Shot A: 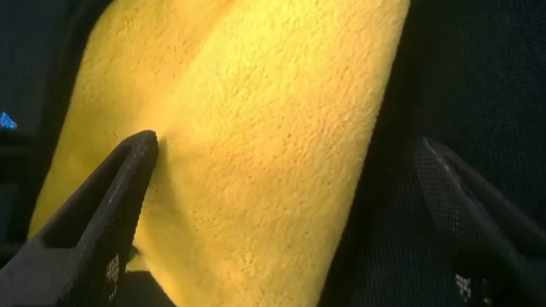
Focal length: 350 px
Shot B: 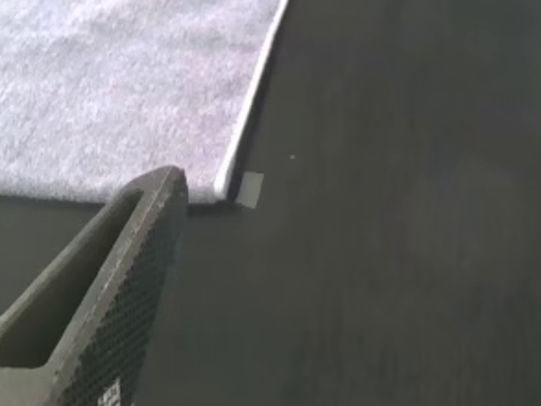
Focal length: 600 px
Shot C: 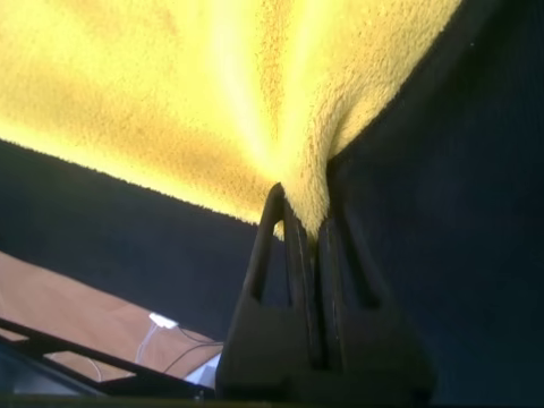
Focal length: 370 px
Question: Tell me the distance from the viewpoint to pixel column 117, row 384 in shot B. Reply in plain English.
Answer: Roughly 0.097 m from the viewpoint.

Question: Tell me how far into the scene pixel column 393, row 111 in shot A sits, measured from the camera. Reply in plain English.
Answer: Pixel column 393, row 111 in shot A sits about 0.139 m away.

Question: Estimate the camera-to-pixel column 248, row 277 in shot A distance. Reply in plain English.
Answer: About 0.117 m.

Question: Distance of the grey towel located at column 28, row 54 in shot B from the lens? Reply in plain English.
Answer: The depth is 0.504 m.

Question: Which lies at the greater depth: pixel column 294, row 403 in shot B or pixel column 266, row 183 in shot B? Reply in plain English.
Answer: Pixel column 266, row 183 in shot B is more distant.

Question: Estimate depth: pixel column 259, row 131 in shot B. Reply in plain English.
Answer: 0.440 m.

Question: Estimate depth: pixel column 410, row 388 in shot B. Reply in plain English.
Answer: Roughly 0.303 m.

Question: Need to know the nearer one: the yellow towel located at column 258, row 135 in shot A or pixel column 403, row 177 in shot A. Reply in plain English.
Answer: The yellow towel located at column 258, row 135 in shot A is closest.

